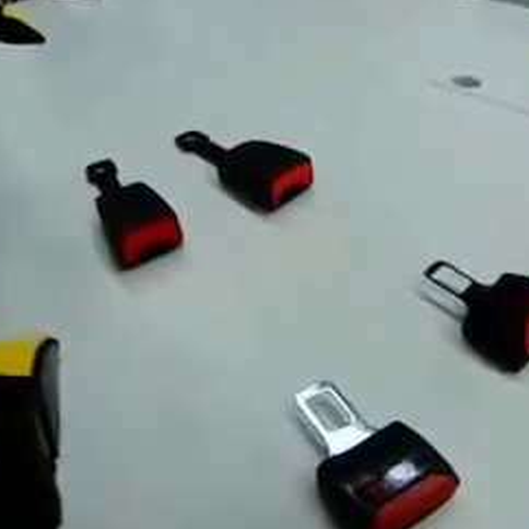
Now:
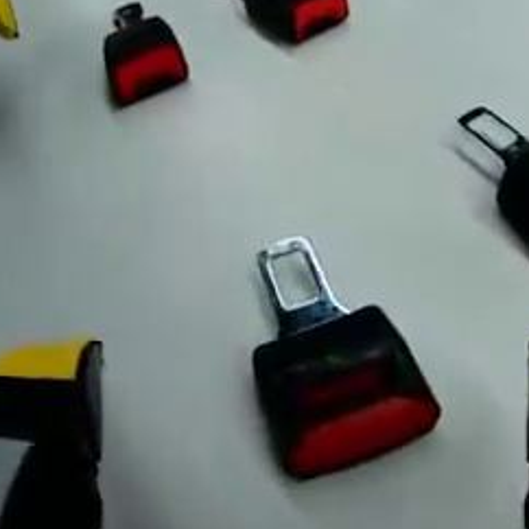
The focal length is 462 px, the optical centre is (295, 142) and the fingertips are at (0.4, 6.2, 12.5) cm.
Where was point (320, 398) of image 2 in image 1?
[380, 487]
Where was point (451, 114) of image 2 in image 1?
[416, 269]
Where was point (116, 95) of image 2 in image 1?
[120, 259]
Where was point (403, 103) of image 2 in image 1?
[371, 261]
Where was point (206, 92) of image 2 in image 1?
[199, 257]
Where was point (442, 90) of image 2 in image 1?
[402, 246]
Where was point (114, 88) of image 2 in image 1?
[118, 253]
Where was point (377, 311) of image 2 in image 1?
[400, 424]
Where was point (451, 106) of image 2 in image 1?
[413, 260]
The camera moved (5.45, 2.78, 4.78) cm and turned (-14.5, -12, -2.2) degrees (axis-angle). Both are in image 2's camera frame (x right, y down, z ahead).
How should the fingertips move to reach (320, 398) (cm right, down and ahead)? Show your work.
Match in image 1: (380, 487)
Lens distortion: too large to triangulate
Estimated depth ~ 11.6 cm
Right of the camera ~ 0.7 cm
Down from the camera ~ 7.2 cm
Offset = (right, down, depth) - fingertips = (0.7, 7.2, 11.6) - (0.4, 6.2, 12.5) = (0.3, 1.0, -0.9) cm
Would the fingertips close on that exact spot? maybe
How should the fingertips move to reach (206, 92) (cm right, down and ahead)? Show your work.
Match in image 1: (199, 257)
Lens distortion: small
With the camera's turn undone = (199, 257) rotated by (14.5, 12, 2.2) degrees = (297, 135)
Disparity in x = 297 - 206 = 91 px
Pixels from centre = 297 - 295 = 2 px
Depth = (focal length * move right - pixels from centre * move ahead) / disparity = (462 * 5.45 - 2 * 4.78) / 91 = (2517.9 - 9.56) / 91 = 2508.34 / 91 = 27.6 cm
Right of the camera = (x - centre x) * depth / focal length = (206 - 295) * 27.6 / 462 = -5.3 cm
Down from the camera = (y - centre y) * depth / focal length = (92 - 142) * 27.6 / 462 = -3.0 cm
Offset = (right, down, depth) - fingertips = (-5.3, -3.0, 27.6) - (0.4, 6.2, 12.5) = (-5.7, -9.2, 15.1) cm
Would the fingertips close on that exact spot? no
